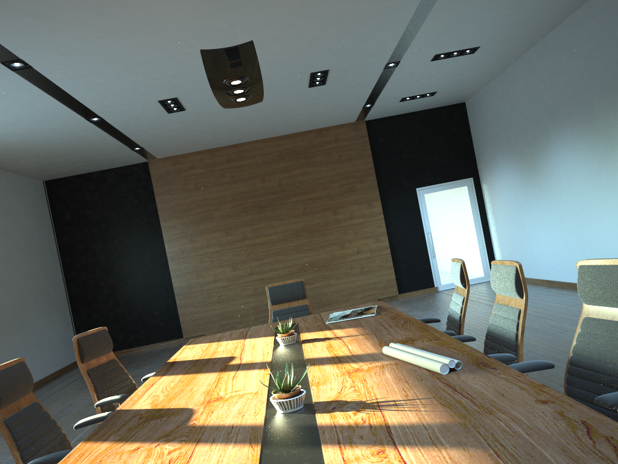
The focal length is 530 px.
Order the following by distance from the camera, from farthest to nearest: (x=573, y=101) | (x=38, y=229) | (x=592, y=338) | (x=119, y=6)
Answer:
1. (x=38, y=229)
2. (x=573, y=101)
3. (x=119, y=6)
4. (x=592, y=338)

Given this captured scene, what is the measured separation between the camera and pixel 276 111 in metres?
8.84

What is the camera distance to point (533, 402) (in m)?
1.69

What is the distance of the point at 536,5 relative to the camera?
6.36 m

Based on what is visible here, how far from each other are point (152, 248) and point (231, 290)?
1810 mm

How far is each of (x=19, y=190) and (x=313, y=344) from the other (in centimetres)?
826

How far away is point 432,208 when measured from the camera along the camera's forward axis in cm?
1103

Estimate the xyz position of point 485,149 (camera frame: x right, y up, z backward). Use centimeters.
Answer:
(346, 210, -1047)

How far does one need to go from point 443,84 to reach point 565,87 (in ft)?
7.60

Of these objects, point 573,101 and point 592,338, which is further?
point 573,101

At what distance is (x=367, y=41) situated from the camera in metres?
6.46

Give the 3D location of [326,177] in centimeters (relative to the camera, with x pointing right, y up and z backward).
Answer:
(36, 159, -1079)

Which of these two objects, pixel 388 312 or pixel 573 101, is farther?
pixel 573 101

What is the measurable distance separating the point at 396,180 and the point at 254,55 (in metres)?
8.13

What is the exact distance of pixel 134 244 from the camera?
10.7 metres

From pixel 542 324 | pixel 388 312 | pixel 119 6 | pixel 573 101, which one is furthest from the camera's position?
pixel 573 101

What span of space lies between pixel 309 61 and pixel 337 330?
4213 mm

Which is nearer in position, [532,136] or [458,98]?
[532,136]

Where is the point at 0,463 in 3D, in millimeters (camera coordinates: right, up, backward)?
(-2868, -1915, -4967)

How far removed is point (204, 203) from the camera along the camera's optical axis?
10692 millimetres

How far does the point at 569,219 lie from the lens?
7.94m

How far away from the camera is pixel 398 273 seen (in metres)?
11.0

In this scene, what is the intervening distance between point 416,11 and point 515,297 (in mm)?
4080
